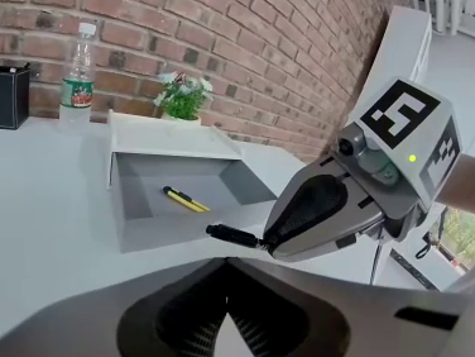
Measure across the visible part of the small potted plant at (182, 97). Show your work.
Physical size: about 10.0 cm
Edges: (162, 93), (203, 102)
Size in pixels = sqrt((203 - 162)^2 + (102 - 93)^2) = 42 px
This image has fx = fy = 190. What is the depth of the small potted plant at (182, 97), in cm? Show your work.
Distance from the camera = focal length * physical size / size in pixels = 190 * 10.0 / 42 = 45.2 cm
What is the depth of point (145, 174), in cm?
30.7
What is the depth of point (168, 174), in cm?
33.1
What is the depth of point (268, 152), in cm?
74.4
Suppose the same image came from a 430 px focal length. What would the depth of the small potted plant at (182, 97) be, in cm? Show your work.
Distance from the camera = focal length * physical size / size in pixels = 430 * 10.0 / 42 = 102.4 cm
